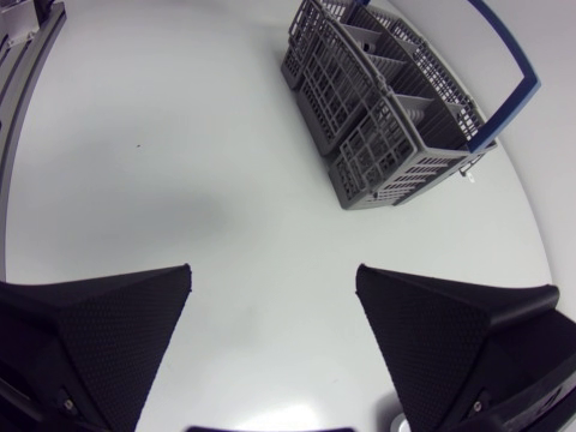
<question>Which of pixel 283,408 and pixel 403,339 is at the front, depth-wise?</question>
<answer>pixel 403,339</answer>
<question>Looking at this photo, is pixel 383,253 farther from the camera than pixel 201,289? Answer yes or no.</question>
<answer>yes</answer>
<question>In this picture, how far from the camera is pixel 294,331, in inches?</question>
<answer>roughly 8.3 inches</answer>
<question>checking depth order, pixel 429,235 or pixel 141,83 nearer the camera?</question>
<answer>pixel 141,83</answer>
